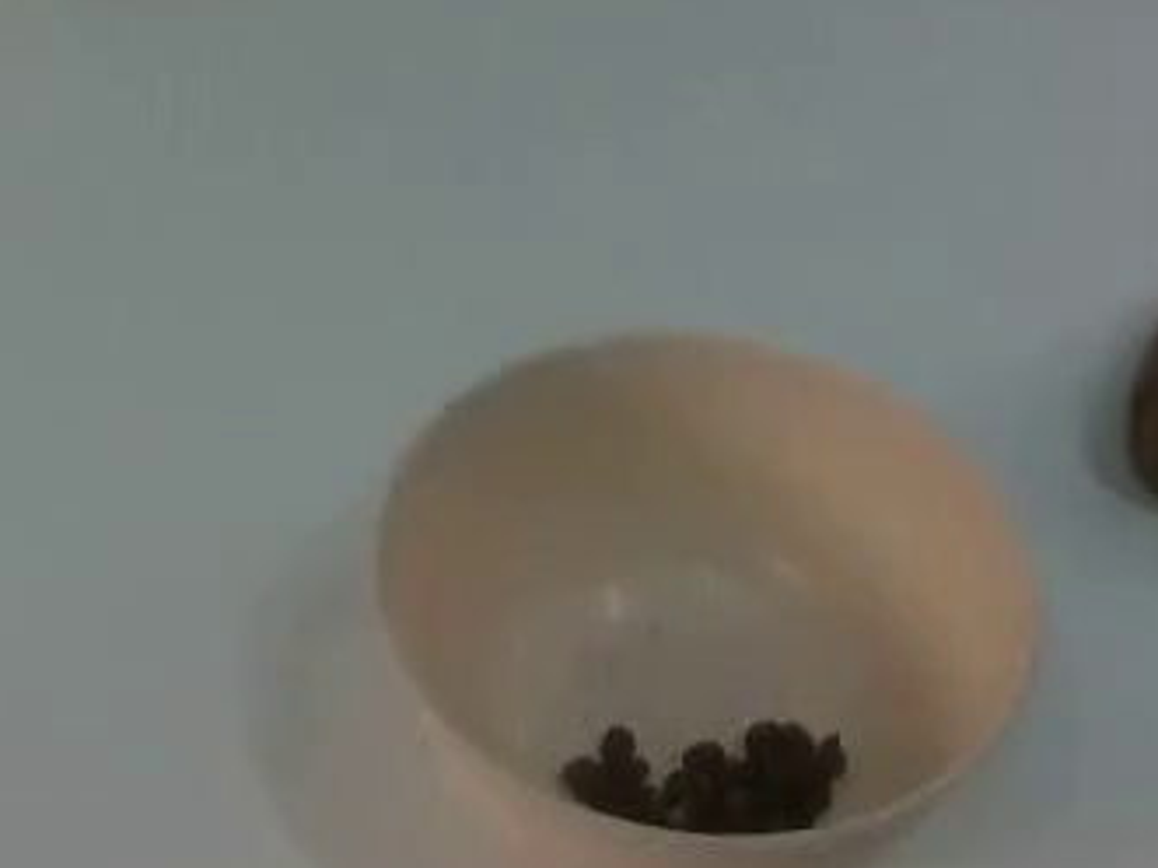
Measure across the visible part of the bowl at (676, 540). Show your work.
True size ≈ 13.9 cm
Opposite edges: (416, 692), (997, 499)
Size in the image = sqrt((997 - 416)^2 + (692 - 499)^2) = 612 px
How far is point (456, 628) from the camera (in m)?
0.514
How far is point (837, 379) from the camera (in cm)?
50.9
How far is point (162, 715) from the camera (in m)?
0.530
